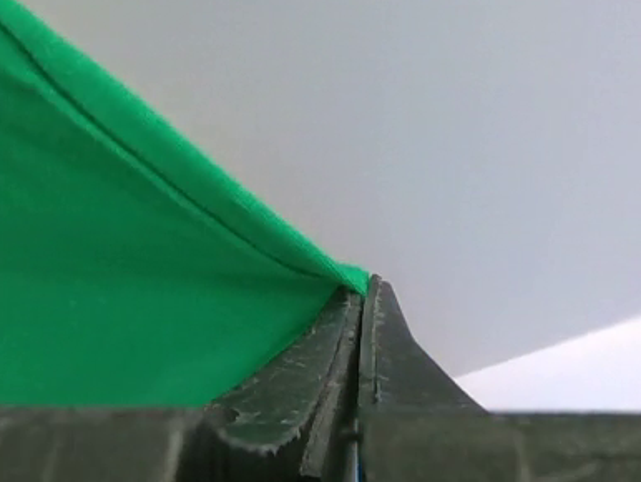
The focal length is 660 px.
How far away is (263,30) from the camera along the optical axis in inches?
21.29

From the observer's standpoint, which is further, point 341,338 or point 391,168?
point 391,168

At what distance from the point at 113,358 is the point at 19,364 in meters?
0.03

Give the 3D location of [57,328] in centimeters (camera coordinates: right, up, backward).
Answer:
(-7.8, -2.6, -20.5)

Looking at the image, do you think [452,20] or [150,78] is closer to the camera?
[452,20]

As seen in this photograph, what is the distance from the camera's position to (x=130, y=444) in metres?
0.04

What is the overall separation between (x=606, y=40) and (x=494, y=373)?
369 mm

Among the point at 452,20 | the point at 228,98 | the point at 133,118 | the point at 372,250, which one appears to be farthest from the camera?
the point at 372,250

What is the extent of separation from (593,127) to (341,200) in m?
0.24

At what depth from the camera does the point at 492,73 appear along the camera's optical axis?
0.50 meters

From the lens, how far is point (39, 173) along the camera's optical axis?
0.19 metres

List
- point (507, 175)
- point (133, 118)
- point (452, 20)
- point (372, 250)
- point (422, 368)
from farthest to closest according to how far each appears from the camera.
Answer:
point (372, 250) > point (507, 175) > point (452, 20) > point (133, 118) > point (422, 368)

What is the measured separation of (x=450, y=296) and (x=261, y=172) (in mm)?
226

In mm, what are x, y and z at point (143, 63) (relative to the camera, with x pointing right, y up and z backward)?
(-157, 159, -597)

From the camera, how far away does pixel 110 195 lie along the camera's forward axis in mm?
190

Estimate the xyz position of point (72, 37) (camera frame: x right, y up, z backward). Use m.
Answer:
(-0.221, 0.183, -0.602)

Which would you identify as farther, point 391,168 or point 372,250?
point 372,250

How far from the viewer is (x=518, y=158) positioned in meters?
0.54

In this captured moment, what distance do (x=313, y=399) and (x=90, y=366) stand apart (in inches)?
5.61

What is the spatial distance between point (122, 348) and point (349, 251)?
0.47 metres

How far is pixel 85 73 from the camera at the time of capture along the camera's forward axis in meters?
0.18

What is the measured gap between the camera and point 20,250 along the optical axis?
0.653 ft

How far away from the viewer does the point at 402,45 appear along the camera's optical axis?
1.675 feet
